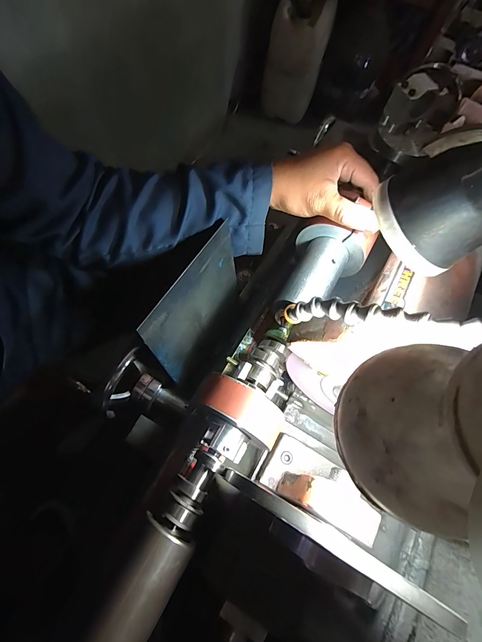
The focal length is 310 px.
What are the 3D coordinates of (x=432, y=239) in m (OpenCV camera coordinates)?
(0.128, -0.054, 0.217)

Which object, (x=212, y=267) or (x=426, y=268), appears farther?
(x=212, y=267)

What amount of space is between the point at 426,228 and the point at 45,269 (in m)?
0.421

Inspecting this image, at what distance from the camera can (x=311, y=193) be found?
0.325 meters

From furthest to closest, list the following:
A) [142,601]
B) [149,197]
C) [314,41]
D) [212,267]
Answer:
[314,41] → [212,267] → [149,197] → [142,601]

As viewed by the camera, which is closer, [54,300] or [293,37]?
[54,300]

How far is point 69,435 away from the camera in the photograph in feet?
2.662

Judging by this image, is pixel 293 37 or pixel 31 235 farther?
pixel 293 37

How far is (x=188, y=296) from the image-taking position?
35.5 centimetres

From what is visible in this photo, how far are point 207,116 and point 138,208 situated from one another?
1.228 metres

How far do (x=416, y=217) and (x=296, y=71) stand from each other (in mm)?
1499

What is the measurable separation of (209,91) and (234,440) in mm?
1507

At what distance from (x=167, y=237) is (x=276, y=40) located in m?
1.432

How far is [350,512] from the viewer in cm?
23.6

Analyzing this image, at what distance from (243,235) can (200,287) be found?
8.4 cm

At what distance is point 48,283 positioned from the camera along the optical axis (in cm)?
40.5

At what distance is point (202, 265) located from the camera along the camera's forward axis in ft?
1.157

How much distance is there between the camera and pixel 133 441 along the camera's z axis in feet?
1.168

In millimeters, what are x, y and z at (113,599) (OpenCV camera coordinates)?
(-89, 193, 210)

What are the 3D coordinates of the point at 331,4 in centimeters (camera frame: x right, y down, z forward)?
(31.1, -110.1, 111.4)

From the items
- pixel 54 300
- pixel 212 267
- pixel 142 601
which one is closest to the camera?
pixel 142 601

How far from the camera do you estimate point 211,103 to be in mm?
1326

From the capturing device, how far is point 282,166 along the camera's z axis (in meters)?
0.336
